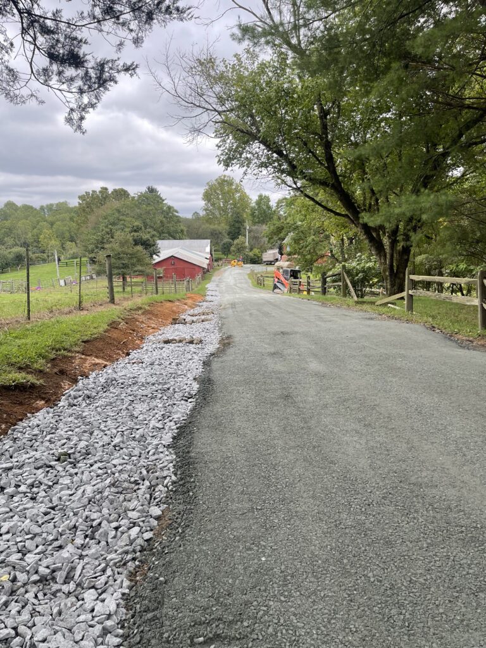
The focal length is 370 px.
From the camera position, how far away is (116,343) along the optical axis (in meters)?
7.72

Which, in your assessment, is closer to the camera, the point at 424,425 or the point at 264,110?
the point at 424,425

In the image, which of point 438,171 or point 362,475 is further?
point 438,171

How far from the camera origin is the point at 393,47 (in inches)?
239

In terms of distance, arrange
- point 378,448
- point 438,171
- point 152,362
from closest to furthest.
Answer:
point 378,448
point 152,362
point 438,171

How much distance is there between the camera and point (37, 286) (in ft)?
114

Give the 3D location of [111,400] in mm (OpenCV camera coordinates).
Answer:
(-1611, 939, 4566)

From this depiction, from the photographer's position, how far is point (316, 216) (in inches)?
749

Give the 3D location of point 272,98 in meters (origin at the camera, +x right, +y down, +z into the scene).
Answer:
(0.99, -7.62, 12.62)

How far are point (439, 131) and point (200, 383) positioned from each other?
6.85m

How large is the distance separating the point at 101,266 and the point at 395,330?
25.4 m

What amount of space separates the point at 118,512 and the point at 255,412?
75.7 inches

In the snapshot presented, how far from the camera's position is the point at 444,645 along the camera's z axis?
159cm

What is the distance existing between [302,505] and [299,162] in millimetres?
13264

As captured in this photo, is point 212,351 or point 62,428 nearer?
point 62,428

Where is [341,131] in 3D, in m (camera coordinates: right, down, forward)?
(3.53, -6.89, 13.41)

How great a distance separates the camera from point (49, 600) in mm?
1905

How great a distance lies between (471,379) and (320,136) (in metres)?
11.2

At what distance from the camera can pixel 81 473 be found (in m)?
3.04

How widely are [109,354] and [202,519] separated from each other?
16.4ft

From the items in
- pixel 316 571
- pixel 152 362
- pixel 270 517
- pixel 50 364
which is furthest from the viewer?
pixel 152 362

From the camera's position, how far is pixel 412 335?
770cm

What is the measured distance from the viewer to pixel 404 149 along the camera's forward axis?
8258mm
